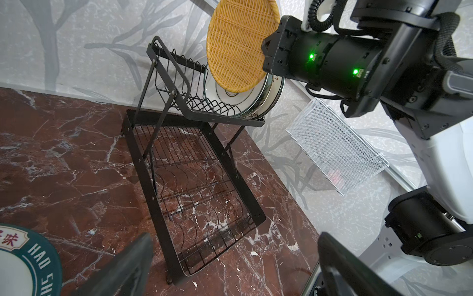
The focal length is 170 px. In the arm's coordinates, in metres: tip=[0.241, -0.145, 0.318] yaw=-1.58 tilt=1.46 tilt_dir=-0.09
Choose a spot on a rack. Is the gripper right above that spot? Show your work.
Rack: at (224, 119)
Going straight down, the gripper lands: below the image
Error right in the image ~ 0.013 m
Error up in the image ~ 0.263 m
Image right, in the arm's axes = (cos(yaw), sin(yaw)) = (cos(-1.58), sin(-1.58)) = (-0.009, -1.000)
Image up, in the arm's axes = (-sin(yaw), cos(yaw)) = (1.000, -0.009)
Move = error right * image right + error up * image up = 0.013 * (-0.009, -1.000) + 0.263 * (1.000, -0.009) = (0.263, -0.015) m
New position = tip + move = (0.241, -0.145) + (0.263, -0.015) = (0.504, -0.160) m
Length of the move = sqrt(0.263**2 + (-0.015)**2) = 0.263 m
Lined up (within 0.02 m)? 0.263 >= 0.02, so no
